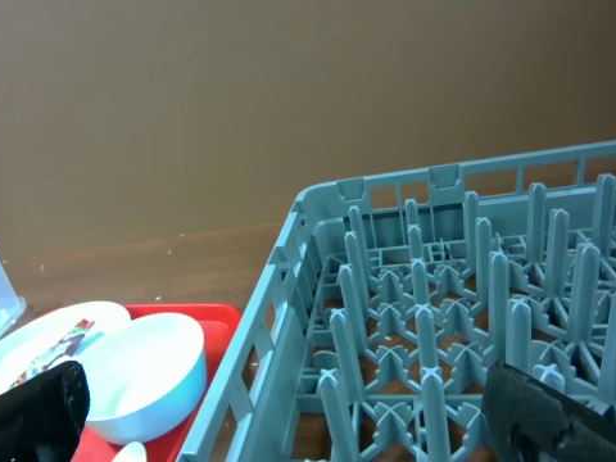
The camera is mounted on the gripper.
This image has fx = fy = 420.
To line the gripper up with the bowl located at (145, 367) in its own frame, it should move 13.2 centimetres to the left and 20.5 centimetres down.
